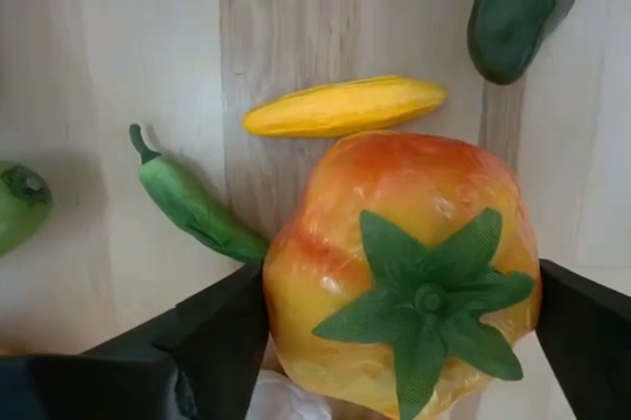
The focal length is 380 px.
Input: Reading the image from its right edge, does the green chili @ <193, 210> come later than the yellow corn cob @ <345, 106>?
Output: yes
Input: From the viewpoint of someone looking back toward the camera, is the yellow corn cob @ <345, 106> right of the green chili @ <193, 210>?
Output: no
